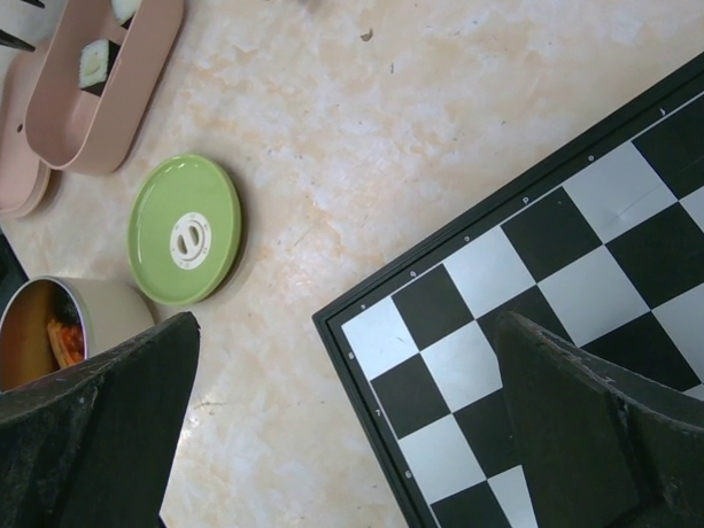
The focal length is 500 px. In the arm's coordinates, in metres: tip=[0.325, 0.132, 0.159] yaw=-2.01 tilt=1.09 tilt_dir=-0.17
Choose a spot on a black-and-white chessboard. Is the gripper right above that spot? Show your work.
Black-and-white chessboard: pixel (658, 243)
Going straight down, the gripper lands at: (459, 328)
Gap right in the picture ~ 0.094 m
Gap up in the picture ~ 0.037 m
Picture right, in the arm's axes = (cos(yaw), sin(yaw)) = (cos(-2.01), sin(-2.01)) = (-0.425, -0.905)
Picture up, in the arm's axes = (-sin(yaw), cos(yaw)) = (0.905, -0.425)
Move = gap right * picture right + gap up * picture up = 0.094 * (-0.425, -0.905) + 0.037 * (0.905, -0.425) = (-0.006, -0.101) m
New position = tip + move = (0.325, 0.132) + (-0.006, -0.101) = (0.319, 0.031) m
Length of the move = sqrt((-0.006)**2 + (-0.101)**2) = 0.101 m
Lined up (within 0.02 m)? 0.101 >= 0.02, so no
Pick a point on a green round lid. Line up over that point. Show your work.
Green round lid: pixel (185, 218)
Going straight down, the gripper lands at: (459, 328)
Gap right in the picture ~ -0.212 m
Gap up in the picture ~ 0.083 m
Picture right, in the arm's axes = (cos(yaw), sin(yaw)) = (cos(-2.01), sin(-2.01)) = (-0.425, -0.905)
Picture up, in the arm's axes = (-sin(yaw), cos(yaw)) = (0.905, -0.425)
Move = gap right * picture right + gap up * picture up = -0.212 * (-0.425, -0.905) + 0.083 * (0.905, -0.425) = (0.165, 0.157) m
New position = tip + move = (0.325, 0.132) + (0.165, 0.157) = (0.490, 0.289) m
Length of the move = sqrt(0.165**2 + 0.157**2) = 0.228 m
Lined up before moving (within 0.02 m)? 0.228 >= 0.02, so no
